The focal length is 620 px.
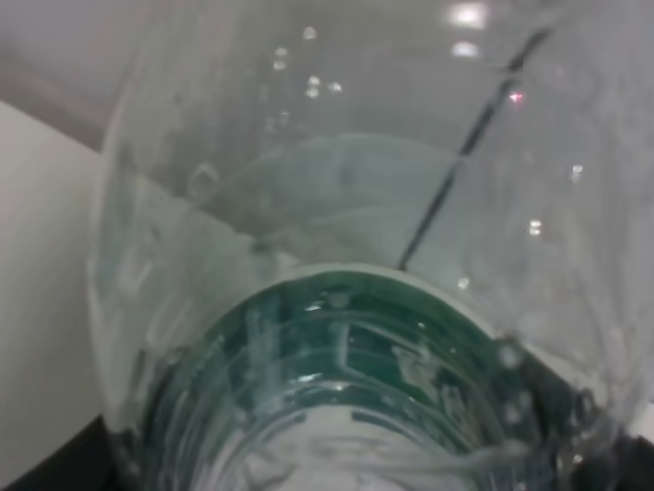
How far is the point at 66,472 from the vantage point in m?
0.083

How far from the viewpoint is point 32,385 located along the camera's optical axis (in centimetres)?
21.6

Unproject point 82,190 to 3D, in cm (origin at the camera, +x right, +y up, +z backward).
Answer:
(-10.7, 2.3, -27.2)

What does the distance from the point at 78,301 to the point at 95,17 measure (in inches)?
6.78

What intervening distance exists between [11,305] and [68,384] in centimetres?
3.8

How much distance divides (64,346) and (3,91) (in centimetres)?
13.8

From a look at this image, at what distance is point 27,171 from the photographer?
26.9cm

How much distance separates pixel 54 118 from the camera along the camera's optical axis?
0.959 feet

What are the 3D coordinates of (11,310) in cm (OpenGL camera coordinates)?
(-11.6, -2.4, -23.0)

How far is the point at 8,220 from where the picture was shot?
0.252m

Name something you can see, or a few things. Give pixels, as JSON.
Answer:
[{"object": "bottle", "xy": [338, 307]}]

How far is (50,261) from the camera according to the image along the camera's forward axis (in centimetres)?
24.6

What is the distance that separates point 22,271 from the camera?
0.241m

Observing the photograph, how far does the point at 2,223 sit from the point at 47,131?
0.181 feet

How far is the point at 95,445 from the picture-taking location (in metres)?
0.093
